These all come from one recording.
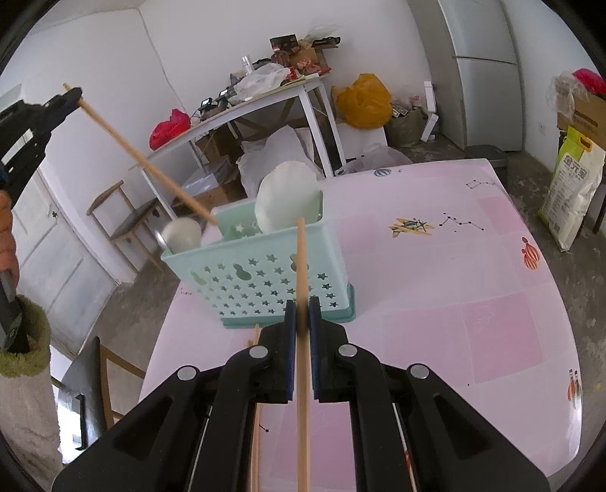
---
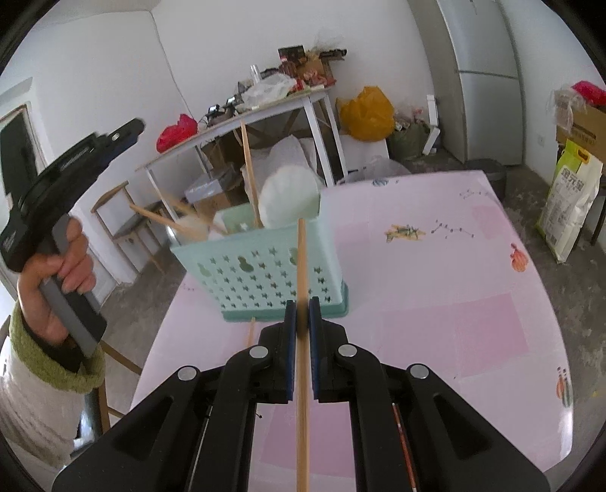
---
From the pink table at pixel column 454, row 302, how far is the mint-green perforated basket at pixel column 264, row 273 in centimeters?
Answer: around 22.7 cm
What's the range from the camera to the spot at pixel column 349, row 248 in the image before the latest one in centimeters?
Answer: around 34.3 cm
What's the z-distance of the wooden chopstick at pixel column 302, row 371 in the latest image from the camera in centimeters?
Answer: around 10.4 cm
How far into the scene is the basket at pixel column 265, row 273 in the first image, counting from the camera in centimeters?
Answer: around 21.6 cm
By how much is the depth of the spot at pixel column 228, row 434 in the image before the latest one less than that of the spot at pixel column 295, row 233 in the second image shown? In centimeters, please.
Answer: 16.2 cm
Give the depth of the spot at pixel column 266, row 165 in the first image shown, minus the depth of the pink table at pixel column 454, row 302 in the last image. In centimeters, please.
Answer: 121.3 cm
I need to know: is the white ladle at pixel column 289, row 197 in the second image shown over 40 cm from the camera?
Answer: no
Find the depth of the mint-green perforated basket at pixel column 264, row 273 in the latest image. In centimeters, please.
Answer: around 24.6 cm
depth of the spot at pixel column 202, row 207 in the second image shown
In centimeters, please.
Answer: around 143.4 cm
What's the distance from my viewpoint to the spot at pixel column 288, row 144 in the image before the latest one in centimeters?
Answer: around 141.0 cm
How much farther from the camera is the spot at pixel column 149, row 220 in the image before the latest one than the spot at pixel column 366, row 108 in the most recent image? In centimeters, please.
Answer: 30.0 cm
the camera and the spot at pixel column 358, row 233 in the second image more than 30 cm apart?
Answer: yes
